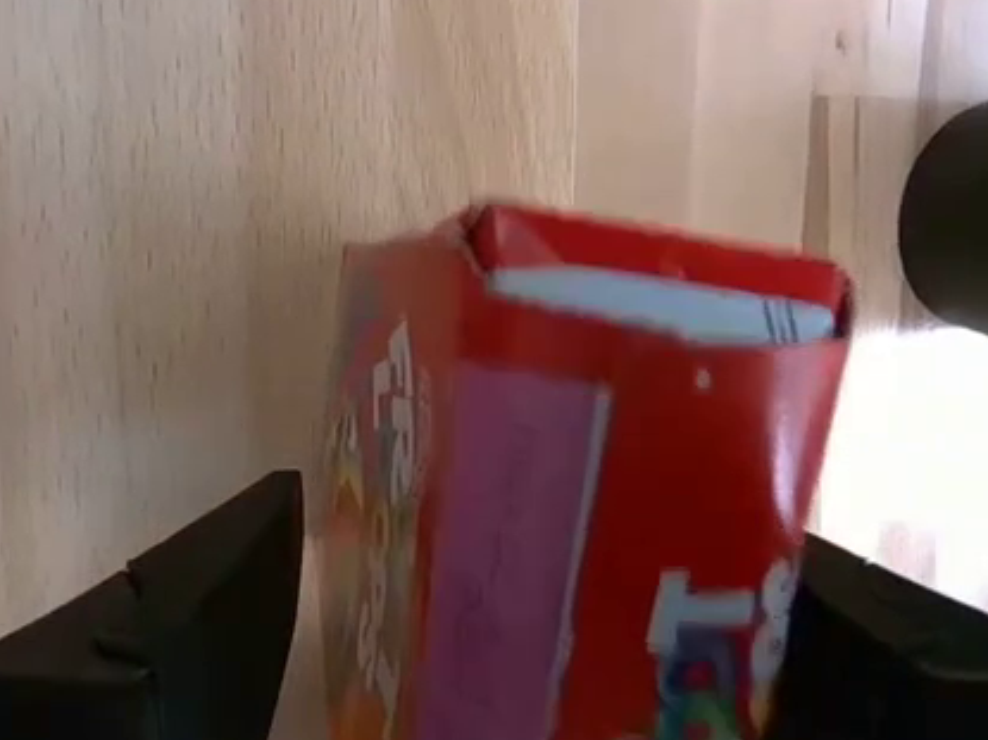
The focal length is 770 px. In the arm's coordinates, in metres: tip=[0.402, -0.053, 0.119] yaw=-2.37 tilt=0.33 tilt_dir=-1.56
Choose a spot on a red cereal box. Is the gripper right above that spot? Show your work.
Red cereal box: pixel (586, 486)
Where the gripper would land: (481, 501)
Gap right in the picture ≈ -0.007 m, ignoring height (the point only appears right of the landing spot because of the viewpoint)
Gap up in the picture ≈ 0.015 m
Picture right, in the arm's axes = (cos(yaw), sin(yaw)) = (cos(-2.37), sin(-2.37)) = (-0.717, -0.697)
Picture up, in the arm's axes = (-sin(yaw), cos(yaw)) = (0.697, -0.717)
Move = gap right × picture right + gap up × picture up = -0.007 × (-0.717, -0.697) + 0.015 × (0.697, -0.717) = (0.015, -0.006) m
Goal = tip + move = (0.402, -0.053) + (0.015, -0.006) = (0.417, -0.059) m
Distance to move = √(0.015² + (-0.006)²) = 0.016 m
Lined up (within 0.02 m)? 0.016 < 0.02, so yes
